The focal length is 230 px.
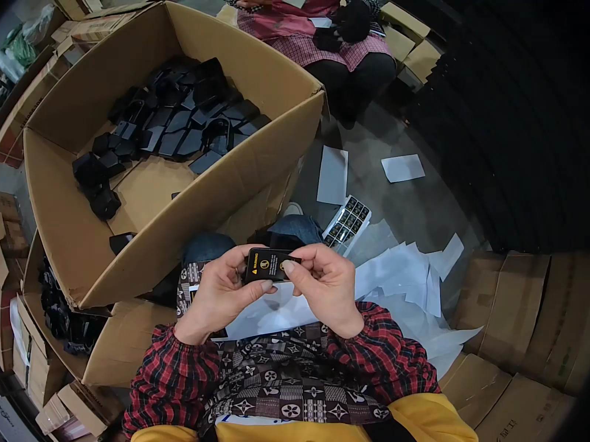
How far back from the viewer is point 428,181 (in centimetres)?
92.5

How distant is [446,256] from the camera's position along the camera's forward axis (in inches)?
35.29

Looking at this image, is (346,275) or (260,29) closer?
(346,275)

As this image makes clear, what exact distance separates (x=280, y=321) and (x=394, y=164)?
83.6cm

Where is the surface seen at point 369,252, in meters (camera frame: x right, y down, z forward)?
(0.285, 0.116, 0.831)

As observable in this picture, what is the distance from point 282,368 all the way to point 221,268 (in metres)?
0.238

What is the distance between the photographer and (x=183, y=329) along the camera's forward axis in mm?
211

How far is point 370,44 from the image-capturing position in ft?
1.478

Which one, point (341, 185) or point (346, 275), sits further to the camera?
point (341, 185)

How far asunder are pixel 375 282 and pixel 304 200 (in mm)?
406

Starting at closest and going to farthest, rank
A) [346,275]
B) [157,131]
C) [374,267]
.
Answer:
1. [346,275]
2. [157,131]
3. [374,267]

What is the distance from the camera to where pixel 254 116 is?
0.531 meters

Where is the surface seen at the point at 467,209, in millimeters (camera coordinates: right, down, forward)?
(867, -72, 895)

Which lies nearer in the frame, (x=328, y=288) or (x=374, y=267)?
(x=328, y=288)

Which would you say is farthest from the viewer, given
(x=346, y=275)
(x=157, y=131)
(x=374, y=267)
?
(x=374, y=267)

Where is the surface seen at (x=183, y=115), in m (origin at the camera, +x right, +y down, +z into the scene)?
(-0.286, -0.286, 0.501)

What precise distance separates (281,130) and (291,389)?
0.348 m

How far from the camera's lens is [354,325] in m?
0.229

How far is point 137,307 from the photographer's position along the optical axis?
0.521 m

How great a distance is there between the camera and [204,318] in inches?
8.14

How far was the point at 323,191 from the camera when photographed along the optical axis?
84.8 centimetres

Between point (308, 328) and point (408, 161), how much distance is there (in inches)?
34.83

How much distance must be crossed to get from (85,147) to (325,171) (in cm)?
91.3
